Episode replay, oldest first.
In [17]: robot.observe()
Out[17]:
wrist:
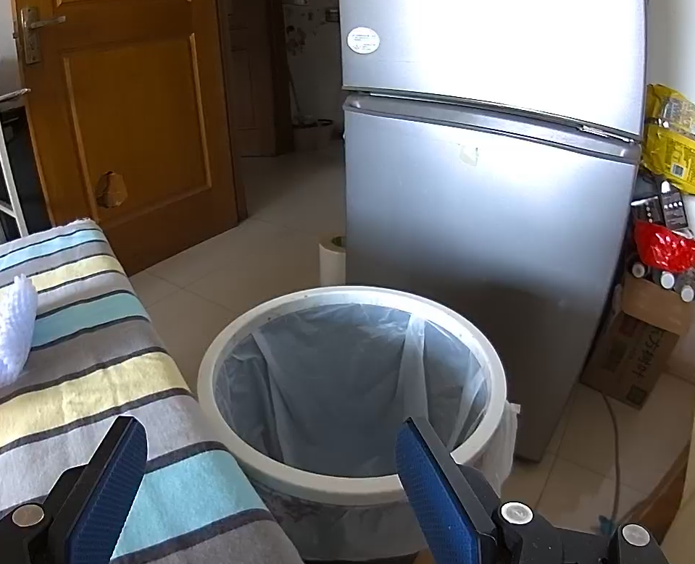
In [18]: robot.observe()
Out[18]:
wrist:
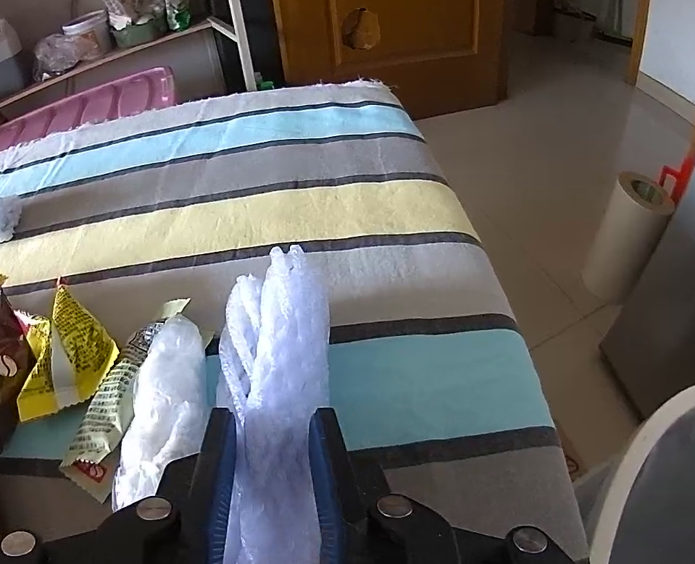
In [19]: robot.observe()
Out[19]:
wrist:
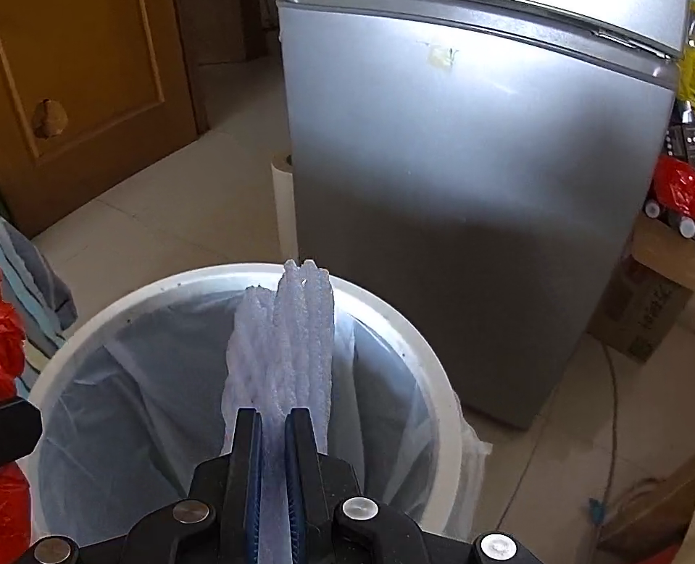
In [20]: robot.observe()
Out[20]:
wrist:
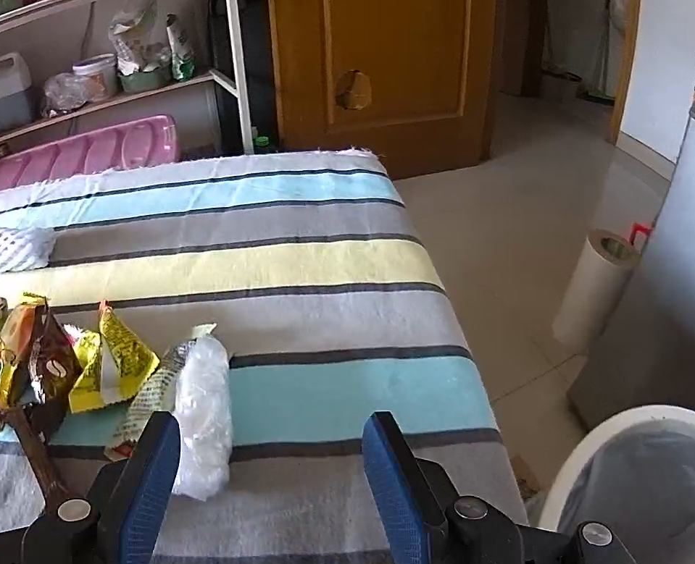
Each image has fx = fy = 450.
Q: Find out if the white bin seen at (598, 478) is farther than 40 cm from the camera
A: nope
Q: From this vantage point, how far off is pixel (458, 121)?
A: 144.0 cm from the camera.
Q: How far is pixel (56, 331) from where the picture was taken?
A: Around 20.4 cm.
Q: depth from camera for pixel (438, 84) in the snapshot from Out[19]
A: 44.5 cm or so.
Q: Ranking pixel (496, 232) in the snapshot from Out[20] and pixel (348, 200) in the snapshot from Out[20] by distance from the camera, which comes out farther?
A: Pixel (496, 232) in the snapshot from Out[20], I'd say.
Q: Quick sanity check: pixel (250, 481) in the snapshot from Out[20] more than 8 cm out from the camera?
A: yep
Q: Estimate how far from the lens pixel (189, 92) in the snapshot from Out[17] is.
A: Depth: 143.9 cm.
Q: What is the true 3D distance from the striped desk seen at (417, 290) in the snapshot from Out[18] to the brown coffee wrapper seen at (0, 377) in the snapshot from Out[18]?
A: Just about 18.0 cm.
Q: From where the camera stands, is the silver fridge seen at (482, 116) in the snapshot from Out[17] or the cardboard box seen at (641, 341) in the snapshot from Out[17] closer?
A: That's the silver fridge.
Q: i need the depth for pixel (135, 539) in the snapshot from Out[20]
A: That's 6.7 cm.
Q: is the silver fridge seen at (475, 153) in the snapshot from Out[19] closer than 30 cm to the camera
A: nope
